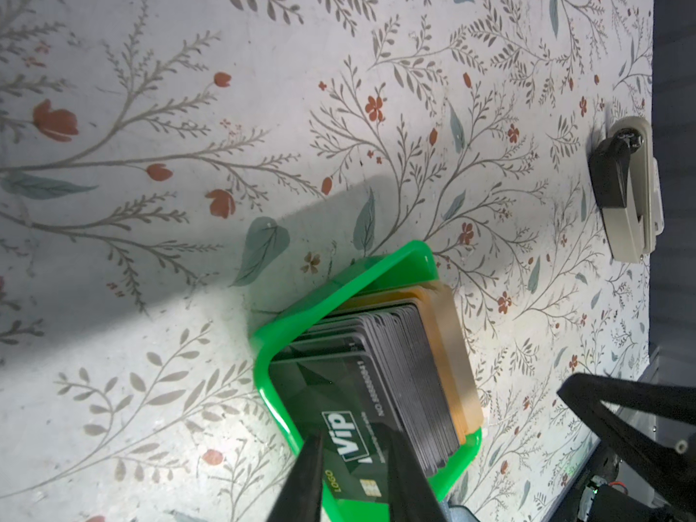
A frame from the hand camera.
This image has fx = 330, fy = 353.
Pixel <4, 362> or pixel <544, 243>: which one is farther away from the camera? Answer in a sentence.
The more distant is pixel <544, 243>.
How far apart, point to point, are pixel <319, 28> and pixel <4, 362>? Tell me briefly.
Around 17.4 centimeters.
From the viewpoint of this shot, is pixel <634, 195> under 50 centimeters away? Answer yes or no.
yes
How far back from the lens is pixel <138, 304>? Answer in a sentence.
I'd estimate 12.7 centimeters.
